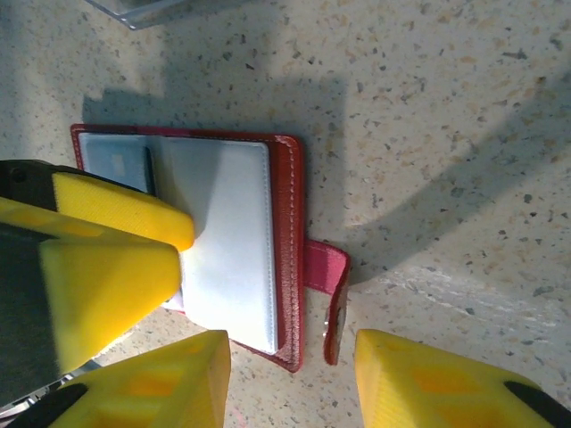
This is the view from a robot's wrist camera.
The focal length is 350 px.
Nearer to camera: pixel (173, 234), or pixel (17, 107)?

Of pixel (173, 234) and pixel (17, 107), the one in front from the camera's view is pixel (173, 234).

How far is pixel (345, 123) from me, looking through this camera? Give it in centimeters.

The estimated depth of pixel (345, 123) from the camera is 11.8 centimeters.

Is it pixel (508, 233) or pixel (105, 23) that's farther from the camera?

Of pixel (508, 233) and pixel (105, 23), the more distant from the viewpoint is pixel (105, 23).

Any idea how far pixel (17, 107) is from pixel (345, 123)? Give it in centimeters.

Straight-line distance, pixel (17, 107) to pixel (345, 123): 25.2 centimeters.

